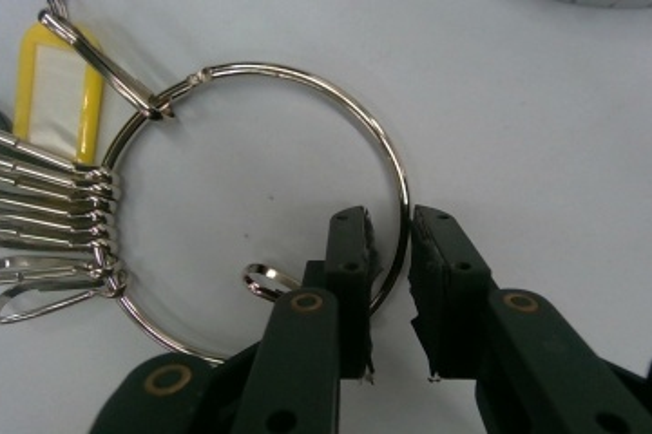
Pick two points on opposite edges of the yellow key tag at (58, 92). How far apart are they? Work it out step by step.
True size: about 2.3 cm
Edges: (18, 88), (100, 98)
Apparent size = sqrt((100 - 18)^2 + (98 - 88)^2) = 83 px
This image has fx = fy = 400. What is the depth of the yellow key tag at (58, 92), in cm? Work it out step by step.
Depth = focal length * true size / apparent size = 400 * 2.3 / 83 = 11.1 cm
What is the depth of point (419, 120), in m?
0.111
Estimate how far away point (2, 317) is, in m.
0.121
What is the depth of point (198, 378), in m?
0.055
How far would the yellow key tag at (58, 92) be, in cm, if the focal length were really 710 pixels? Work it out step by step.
Depth = focal length * true size / apparent size = 710 * 2.3 / 83 = 19.7 cm
